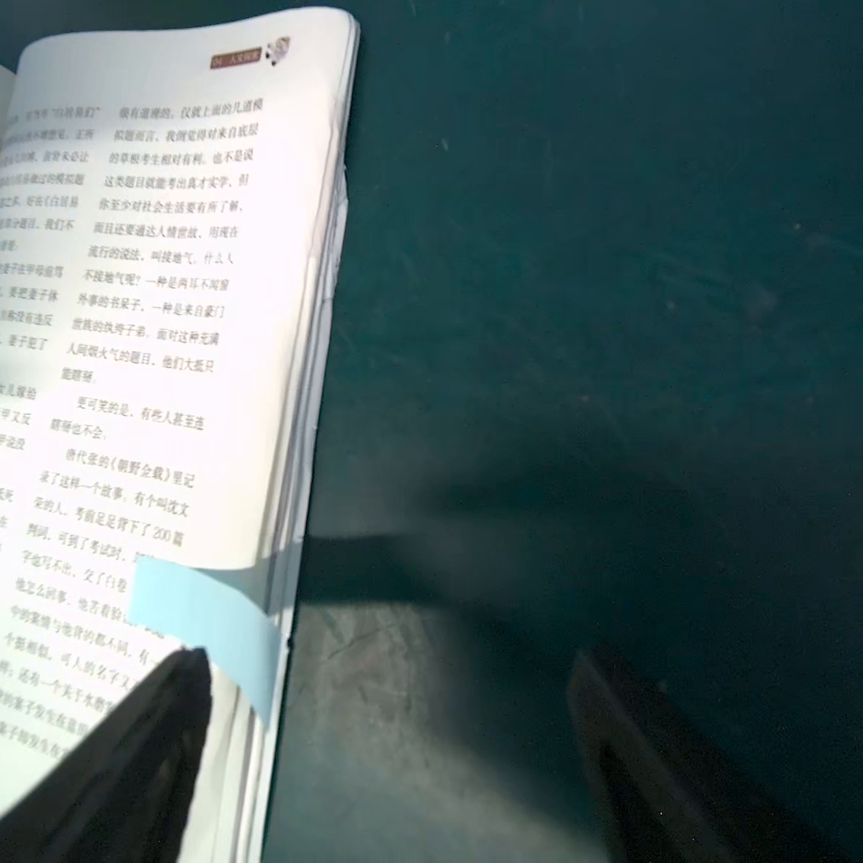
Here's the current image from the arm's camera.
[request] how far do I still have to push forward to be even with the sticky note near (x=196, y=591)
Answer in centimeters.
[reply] 5.1 centimeters
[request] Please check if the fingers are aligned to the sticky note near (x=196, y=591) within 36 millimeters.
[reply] Nope
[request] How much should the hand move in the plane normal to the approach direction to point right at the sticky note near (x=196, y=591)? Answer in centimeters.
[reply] 5.9 centimeters left, 2.8 centimeters down
